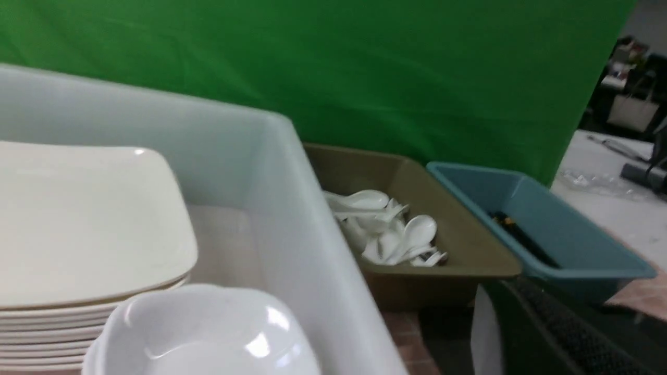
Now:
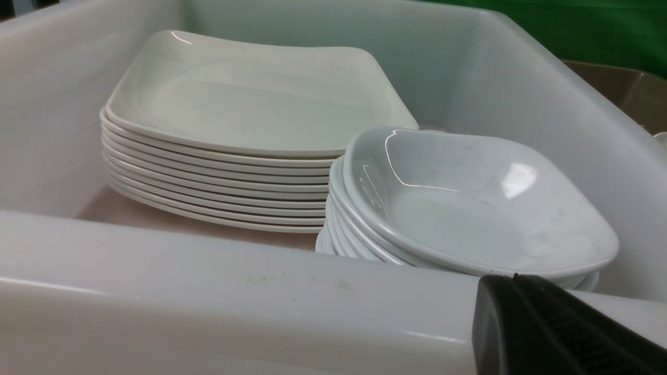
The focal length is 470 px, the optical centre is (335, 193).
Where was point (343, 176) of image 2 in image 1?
[95, 367]
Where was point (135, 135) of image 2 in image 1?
out of view
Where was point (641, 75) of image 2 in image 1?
[405, 161]
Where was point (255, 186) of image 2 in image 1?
[24, 334]
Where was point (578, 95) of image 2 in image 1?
[326, 231]
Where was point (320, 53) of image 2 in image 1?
[112, 154]
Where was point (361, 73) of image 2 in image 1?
[154, 177]
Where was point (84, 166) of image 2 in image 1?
out of view
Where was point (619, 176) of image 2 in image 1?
[343, 318]
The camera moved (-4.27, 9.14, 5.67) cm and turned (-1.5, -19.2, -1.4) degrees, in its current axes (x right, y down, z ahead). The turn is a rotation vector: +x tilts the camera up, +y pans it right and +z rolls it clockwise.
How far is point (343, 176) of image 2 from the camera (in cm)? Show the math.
Same point in image 1: (95, 367)
Lens distortion: small
With the camera's turn undone = (95, 367) rotated by (1.5, 19.2, 1.4) degrees = (268, 333)
Disparity in y = 333 - 176 = 157 px
Pixels from centre = 333 - 193 = 140 px
Depth = (focal length * move down - pixels from centre * move ahead) / disparity = (470 * 9.14 - 140 * 5.67) / 157 = (4295.8 - 793.8) / 157 = 3502 / 157 = 22.3 cm
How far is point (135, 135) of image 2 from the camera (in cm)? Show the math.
Same point in image 1: out of view, so can't triangulate
Depth by eye ~ 33.4 cm
